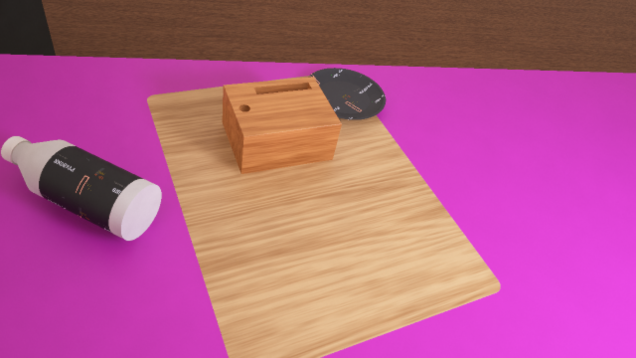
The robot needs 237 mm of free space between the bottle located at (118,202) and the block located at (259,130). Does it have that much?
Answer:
Nope
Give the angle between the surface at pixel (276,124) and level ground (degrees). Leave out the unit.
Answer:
0
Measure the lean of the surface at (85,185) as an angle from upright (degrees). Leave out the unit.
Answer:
58
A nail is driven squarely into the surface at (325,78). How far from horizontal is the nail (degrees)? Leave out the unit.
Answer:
72
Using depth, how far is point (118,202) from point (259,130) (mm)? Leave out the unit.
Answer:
183
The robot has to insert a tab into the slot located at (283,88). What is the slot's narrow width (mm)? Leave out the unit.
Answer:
15
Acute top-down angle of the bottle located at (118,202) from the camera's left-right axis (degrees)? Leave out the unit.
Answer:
25
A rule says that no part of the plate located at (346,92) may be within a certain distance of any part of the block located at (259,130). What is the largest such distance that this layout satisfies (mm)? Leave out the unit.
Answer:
9
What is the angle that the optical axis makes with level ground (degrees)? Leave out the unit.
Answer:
46
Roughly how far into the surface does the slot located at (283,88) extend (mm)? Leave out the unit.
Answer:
12
